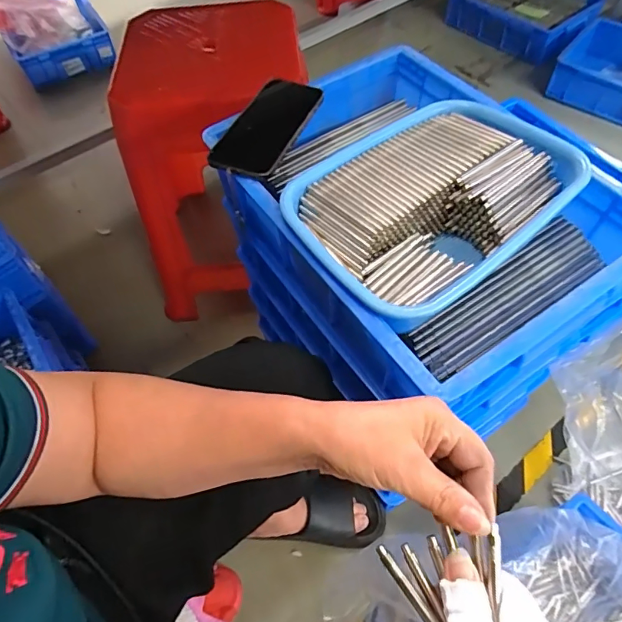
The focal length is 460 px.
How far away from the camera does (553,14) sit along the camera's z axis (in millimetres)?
1494

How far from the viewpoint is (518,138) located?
0.507 m

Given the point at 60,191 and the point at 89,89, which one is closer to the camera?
the point at 60,191

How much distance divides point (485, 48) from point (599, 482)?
1.418 metres

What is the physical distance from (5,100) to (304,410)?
1.526 m

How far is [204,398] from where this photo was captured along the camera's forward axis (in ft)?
1.125

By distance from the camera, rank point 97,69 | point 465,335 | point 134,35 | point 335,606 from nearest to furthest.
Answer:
point 465,335 → point 335,606 → point 134,35 → point 97,69

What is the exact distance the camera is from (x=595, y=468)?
76.8 centimetres

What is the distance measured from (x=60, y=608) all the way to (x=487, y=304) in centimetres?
41.1

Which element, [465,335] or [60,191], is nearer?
[465,335]

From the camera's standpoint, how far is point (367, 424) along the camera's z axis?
0.291m

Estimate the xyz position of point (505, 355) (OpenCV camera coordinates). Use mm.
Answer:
(155, 35, 365)

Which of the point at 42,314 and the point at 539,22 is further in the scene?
the point at 539,22

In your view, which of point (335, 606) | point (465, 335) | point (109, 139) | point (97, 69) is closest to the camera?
point (465, 335)

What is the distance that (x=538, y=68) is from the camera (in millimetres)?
1506

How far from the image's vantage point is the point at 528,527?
0.642 metres

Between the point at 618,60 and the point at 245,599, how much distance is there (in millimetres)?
1816

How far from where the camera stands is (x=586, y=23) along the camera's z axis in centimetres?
140.4

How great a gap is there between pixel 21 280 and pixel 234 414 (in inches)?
22.67

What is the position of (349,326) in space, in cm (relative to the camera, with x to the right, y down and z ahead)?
(4.1, 1.6, 48.7)

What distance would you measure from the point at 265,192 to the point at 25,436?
30.3cm

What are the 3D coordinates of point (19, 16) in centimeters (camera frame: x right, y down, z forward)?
(-84.3, -85.1, 131.9)

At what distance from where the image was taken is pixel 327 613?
67.4cm
